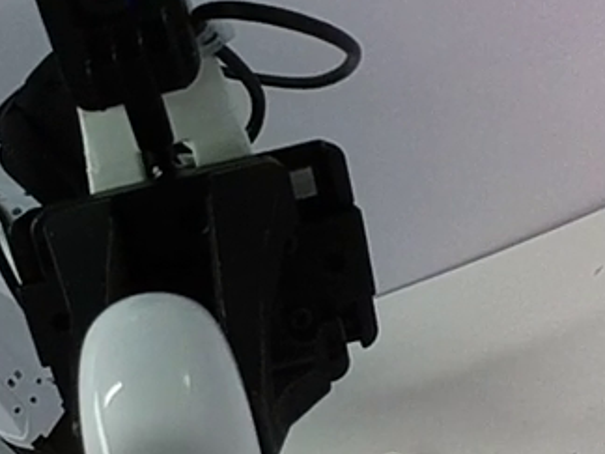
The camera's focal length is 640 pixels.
Operator: How far does pixel (x=178, y=124) lie from the point of view of this shot? Answer in a sentence.
Robot: In camera coordinates, pixel (x=178, y=124) has a depth of 181 mm.
Operator: Let me know how far beyond pixel (x=118, y=425) pixel (x=303, y=58) sits along the viewing direction. Answer in a sentence.
Robot: Measured from the camera, pixel (x=303, y=58) sits behind pixel (x=118, y=425) by 530 mm.
Operator: Find the distance between pixel (x=378, y=47) and the camera. Answer in a sentence.
Robot: The camera sees pixel (x=378, y=47) at a depth of 608 mm.
